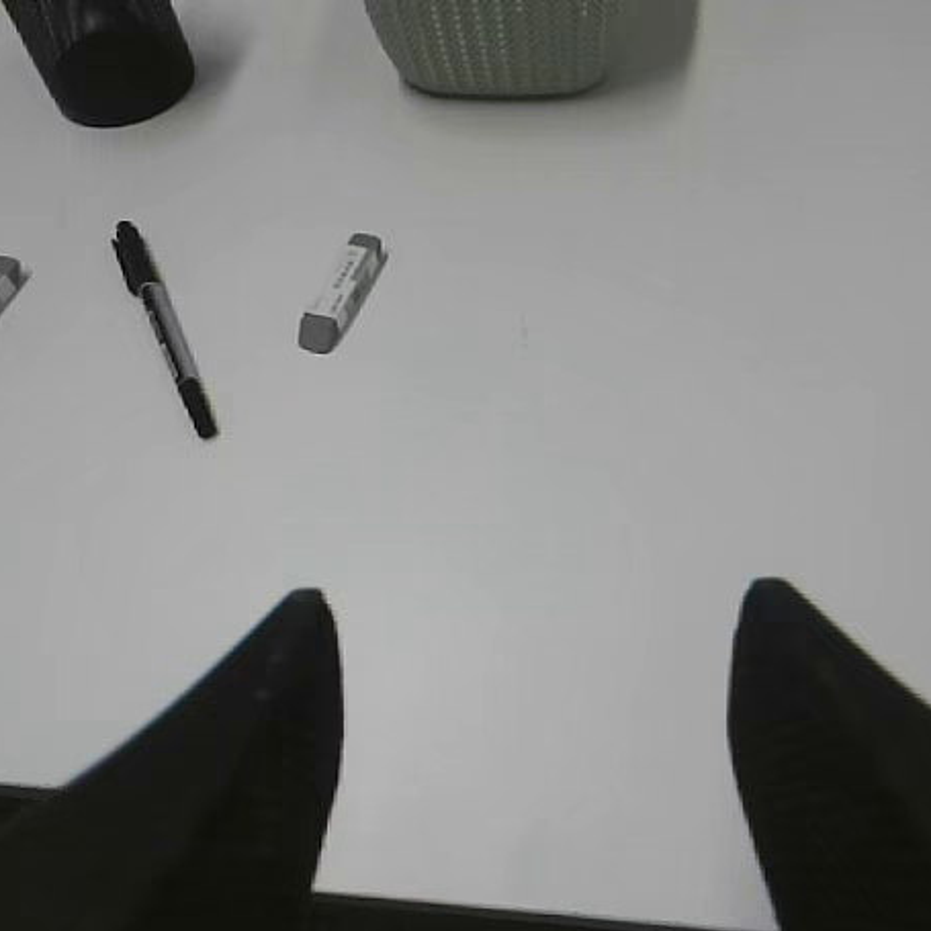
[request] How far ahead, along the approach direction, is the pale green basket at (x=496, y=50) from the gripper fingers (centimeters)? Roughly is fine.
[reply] 43 centimeters
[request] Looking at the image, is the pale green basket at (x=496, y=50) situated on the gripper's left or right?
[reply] left
